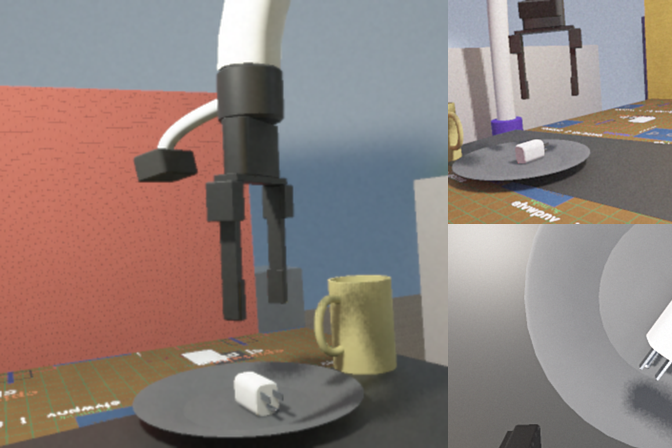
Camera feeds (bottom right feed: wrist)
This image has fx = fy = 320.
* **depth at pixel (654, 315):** 21.5cm
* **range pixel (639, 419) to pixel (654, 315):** 7.4cm
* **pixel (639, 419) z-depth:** 22.7cm
